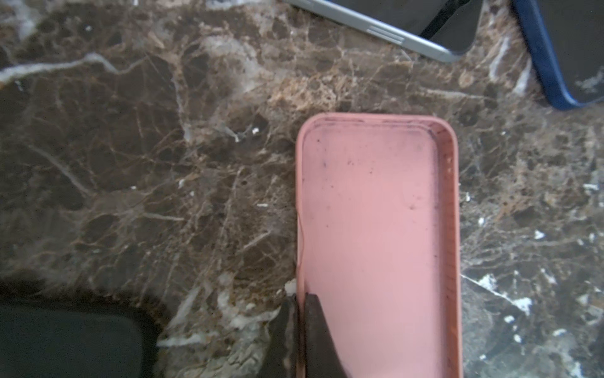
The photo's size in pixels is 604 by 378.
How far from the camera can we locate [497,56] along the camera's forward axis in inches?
4.33

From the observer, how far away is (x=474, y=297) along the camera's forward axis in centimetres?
10.6

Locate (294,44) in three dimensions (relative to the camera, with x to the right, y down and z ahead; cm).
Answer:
(-0.2, -6.5, 10.1)

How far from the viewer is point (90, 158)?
92 mm

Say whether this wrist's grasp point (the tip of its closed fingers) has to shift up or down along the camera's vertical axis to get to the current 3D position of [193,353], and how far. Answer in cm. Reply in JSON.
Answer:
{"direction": "down", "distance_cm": 1.8}

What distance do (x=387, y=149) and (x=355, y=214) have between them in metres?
0.034

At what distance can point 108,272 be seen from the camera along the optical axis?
3.62 inches

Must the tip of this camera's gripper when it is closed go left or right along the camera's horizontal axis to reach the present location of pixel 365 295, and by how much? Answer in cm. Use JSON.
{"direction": "right", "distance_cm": 3.2}

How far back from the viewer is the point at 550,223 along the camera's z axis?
0.111 meters

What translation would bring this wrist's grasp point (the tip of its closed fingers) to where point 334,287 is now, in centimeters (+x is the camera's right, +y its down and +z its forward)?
(1.7, -0.8, 0.5)

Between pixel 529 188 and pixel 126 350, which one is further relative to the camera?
pixel 529 188

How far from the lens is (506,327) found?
10.7cm

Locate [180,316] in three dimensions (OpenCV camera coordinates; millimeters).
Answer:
(-53, 53, 94)

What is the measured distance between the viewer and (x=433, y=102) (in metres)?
0.106

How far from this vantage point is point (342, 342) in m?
0.099

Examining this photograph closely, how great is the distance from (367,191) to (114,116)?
0.120 metres

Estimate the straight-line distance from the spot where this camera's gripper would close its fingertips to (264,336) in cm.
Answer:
2.0

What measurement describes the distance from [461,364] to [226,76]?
16.9 cm

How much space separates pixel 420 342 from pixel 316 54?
0.140 metres

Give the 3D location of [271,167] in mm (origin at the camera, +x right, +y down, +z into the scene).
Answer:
(-13, -9, 99)

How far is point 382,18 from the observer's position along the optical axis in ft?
0.320

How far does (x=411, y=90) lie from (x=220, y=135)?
3.77 inches

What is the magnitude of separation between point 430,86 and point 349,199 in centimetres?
6.8
